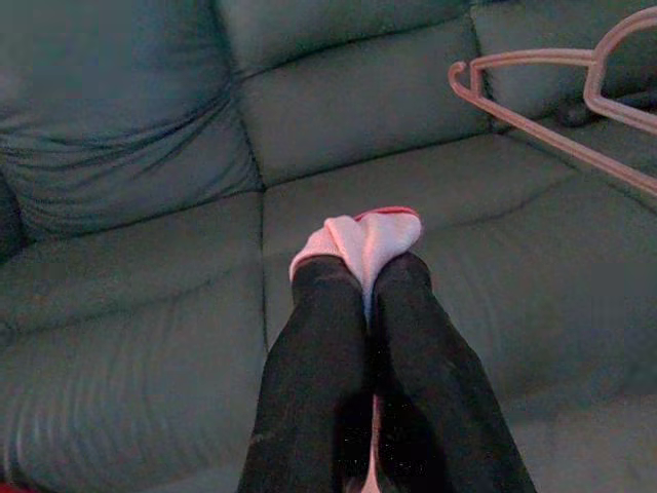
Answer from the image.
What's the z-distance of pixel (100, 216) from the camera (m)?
Around 0.78 m.
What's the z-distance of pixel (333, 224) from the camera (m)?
Around 0.10 m.
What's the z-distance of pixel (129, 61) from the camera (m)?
Around 0.73 m.
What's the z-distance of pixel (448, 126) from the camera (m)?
Around 0.82 m.
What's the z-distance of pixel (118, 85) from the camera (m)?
Around 0.73 m.
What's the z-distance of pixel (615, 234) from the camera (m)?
Around 0.48 m.
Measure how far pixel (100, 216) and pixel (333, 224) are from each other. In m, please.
Around 0.81 m.
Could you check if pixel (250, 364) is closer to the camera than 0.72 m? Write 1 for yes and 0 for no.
1
